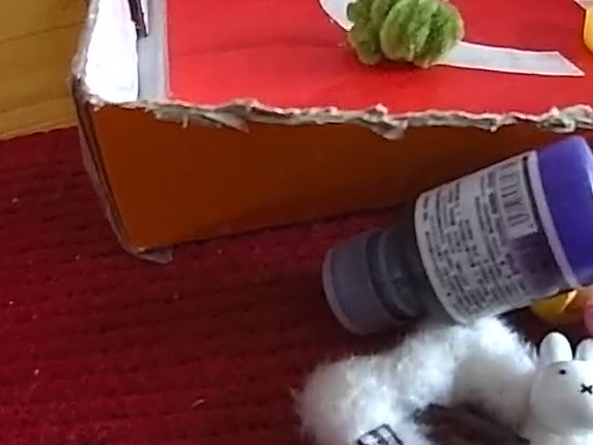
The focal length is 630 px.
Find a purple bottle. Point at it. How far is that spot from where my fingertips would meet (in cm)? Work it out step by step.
Where the fingertips would meet: at (344, 444), depth ≈ 13.1 cm
Purple bottle: at (526, 229), depth ≈ 10.5 cm
Ahead = object depth - fingertip depth = 10.5 - 13.1 = -2.6 cm
Right of the fingertips ≈ 3.1 cm
Down from the fingertips ≈ -4.4 cm
Straight-line distance = √(ahead² + right² + down²) = √((-2.6)² + 3.1² + (-4.4)²) = 6.0 cm
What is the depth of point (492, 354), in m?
0.118
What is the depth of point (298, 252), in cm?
15.0
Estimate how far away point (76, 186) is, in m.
0.165
